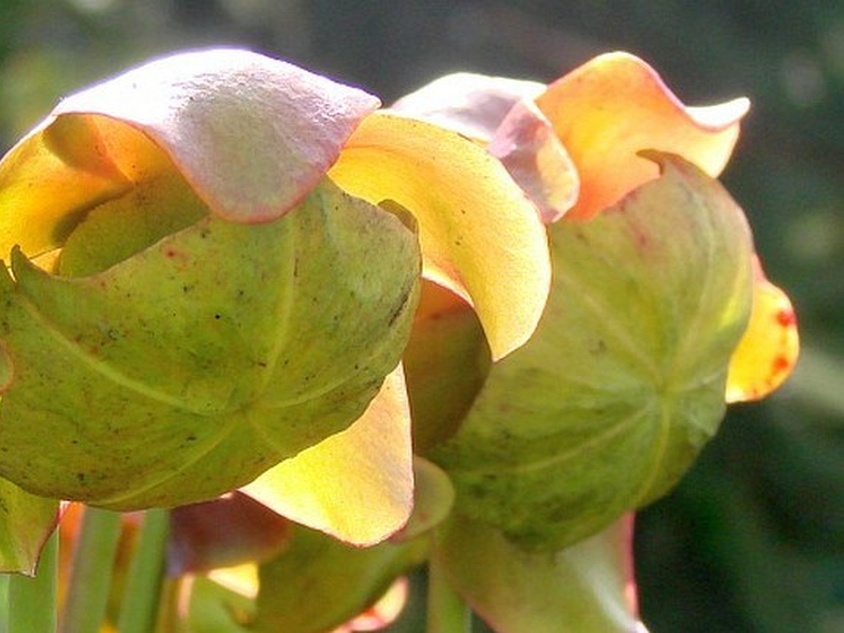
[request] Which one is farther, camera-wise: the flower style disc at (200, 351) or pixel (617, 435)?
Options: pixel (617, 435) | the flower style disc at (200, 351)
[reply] pixel (617, 435)
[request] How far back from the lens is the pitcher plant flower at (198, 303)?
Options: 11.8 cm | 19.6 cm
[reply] 19.6 cm
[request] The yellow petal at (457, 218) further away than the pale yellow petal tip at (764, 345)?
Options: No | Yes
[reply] No
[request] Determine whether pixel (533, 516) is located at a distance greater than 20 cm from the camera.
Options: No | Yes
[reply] Yes
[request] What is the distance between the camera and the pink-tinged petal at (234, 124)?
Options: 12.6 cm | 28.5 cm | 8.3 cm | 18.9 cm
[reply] 18.9 cm
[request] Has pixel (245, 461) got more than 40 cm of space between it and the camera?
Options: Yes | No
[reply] No
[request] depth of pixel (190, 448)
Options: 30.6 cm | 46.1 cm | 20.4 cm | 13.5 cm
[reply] 20.4 cm
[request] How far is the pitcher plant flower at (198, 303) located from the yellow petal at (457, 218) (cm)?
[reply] 2.7 cm
